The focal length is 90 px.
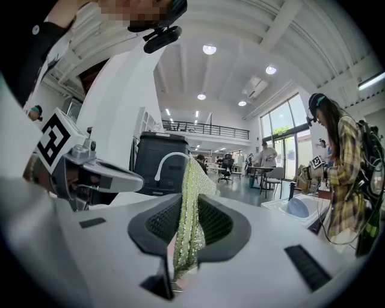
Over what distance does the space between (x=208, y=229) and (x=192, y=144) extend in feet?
20.574

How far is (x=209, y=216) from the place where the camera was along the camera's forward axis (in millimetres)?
76

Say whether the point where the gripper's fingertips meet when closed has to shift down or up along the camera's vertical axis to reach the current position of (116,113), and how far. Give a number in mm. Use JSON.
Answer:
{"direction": "up", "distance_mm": 287}

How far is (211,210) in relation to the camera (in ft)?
0.243

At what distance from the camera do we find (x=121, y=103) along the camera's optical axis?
0.476m

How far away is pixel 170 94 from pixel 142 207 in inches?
247.77

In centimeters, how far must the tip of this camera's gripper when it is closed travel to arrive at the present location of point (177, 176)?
79.6

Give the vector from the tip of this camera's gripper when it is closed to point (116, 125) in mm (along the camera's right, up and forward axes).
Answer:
(-474, 214, 369)

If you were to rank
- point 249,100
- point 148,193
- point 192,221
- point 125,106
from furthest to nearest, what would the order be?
1. point 249,100
2. point 148,193
3. point 125,106
4. point 192,221

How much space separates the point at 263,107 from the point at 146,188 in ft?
20.981

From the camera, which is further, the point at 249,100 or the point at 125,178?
the point at 249,100

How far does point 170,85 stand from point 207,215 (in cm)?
623.6

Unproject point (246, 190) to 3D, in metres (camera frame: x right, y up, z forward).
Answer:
(1.754, -1.271, 2.475)

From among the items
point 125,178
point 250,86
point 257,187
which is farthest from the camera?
point 250,86

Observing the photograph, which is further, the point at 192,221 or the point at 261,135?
the point at 261,135

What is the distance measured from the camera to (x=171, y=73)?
13.228ft

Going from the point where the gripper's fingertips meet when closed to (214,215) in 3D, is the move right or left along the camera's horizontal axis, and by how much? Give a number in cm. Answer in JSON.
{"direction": "right", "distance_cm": 2.8}

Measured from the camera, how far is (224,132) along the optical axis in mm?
6146

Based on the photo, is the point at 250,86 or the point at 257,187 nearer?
the point at 257,187

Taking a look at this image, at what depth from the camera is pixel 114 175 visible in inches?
4.04

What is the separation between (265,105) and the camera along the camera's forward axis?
3916 mm

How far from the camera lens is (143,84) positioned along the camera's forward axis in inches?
26.38

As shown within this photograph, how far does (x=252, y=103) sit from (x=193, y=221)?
265.43 inches

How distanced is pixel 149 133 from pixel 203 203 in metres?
0.856

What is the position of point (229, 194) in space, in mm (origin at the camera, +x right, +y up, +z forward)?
(1054, -1233, 2266)

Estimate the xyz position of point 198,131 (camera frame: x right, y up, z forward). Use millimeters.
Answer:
(468, 1348, 6336)

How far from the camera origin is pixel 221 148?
6.255 m
